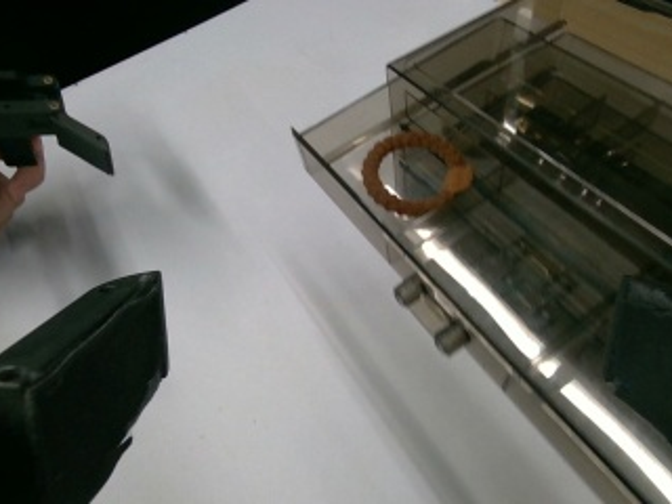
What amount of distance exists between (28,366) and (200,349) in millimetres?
234

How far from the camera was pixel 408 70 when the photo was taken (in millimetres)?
233

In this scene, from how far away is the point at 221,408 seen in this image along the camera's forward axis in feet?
0.853

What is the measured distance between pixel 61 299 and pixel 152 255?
70 mm

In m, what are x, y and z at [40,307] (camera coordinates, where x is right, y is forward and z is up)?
(-0.209, 0.323, -0.040)

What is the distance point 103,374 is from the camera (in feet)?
0.228

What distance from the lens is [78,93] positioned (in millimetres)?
471

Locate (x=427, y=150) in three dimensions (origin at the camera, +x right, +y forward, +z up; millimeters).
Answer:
(47, 234, 52)

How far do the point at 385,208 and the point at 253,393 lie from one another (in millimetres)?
132

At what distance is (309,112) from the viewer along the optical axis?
0.391 metres

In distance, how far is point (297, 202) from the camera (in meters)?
0.336

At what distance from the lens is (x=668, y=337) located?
74mm

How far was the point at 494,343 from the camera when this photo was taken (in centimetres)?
15.7

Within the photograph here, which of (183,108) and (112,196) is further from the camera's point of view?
(183,108)

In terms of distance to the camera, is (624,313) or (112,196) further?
(112,196)

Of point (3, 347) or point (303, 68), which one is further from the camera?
point (303, 68)

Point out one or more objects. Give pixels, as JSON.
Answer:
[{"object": "top drawer", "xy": [479, 274]}, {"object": "orange bracelet", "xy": [414, 175]}]

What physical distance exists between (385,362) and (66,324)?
0.682ft
